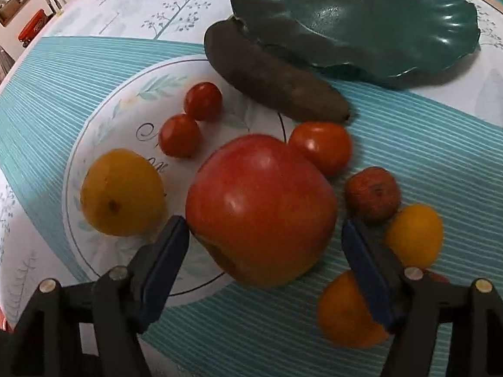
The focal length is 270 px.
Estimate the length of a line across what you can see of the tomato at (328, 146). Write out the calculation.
Real span ~ 3.4 cm
Opposite edges: (302, 123), (347, 163)
Span in the image = sqrt((347 - 302)**2 + (163 - 123)**2) = 60 px
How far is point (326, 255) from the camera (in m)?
0.135
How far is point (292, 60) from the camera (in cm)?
17.7
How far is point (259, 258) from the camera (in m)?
0.098
